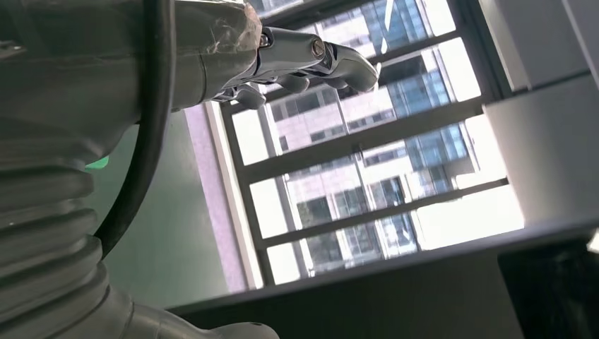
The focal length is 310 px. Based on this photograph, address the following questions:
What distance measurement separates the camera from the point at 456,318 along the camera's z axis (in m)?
0.192

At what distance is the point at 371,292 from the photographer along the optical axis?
7.99 inches

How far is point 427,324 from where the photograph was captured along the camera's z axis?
7.67 inches

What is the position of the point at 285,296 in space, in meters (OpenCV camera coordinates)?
(-0.011, 0.088, 0.215)

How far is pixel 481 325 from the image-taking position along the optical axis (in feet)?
0.620

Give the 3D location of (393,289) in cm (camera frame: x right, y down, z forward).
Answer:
(6.1, 7.8, 20.0)

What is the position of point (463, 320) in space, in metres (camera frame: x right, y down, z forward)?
(0.103, 0.094, 0.191)

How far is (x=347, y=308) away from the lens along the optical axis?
0.673 ft

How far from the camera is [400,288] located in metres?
0.200

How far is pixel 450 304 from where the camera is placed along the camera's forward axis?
193 millimetres

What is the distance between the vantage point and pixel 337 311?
0.206 metres

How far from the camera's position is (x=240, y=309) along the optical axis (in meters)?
0.220
